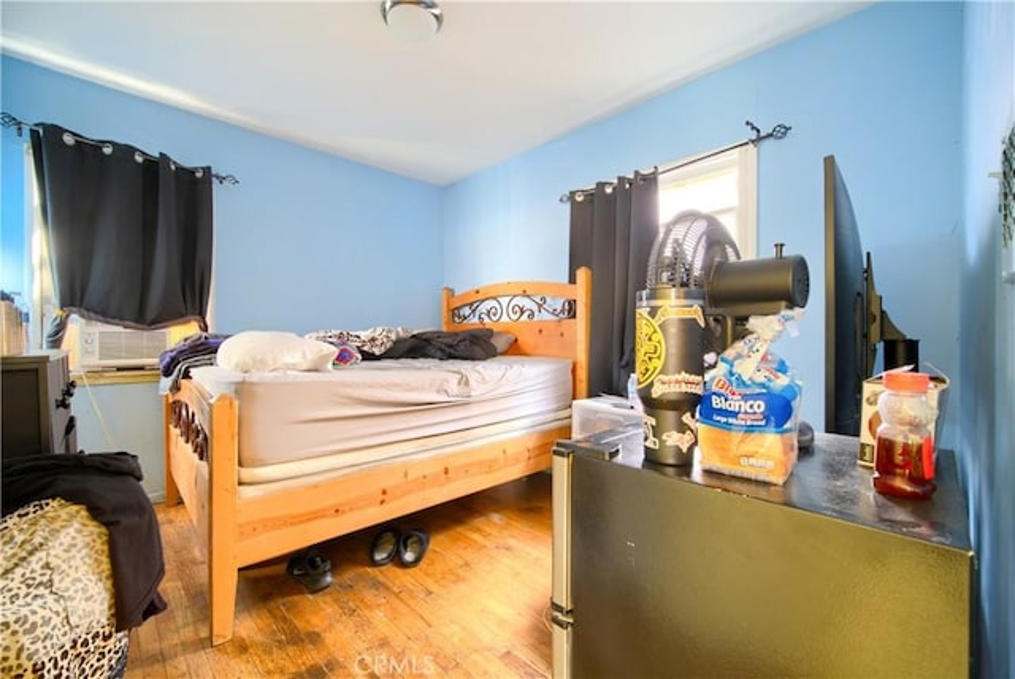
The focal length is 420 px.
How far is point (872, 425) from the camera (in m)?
0.68
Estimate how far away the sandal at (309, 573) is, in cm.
166.6
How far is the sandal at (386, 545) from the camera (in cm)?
185.0
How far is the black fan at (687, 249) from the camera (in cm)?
81.4
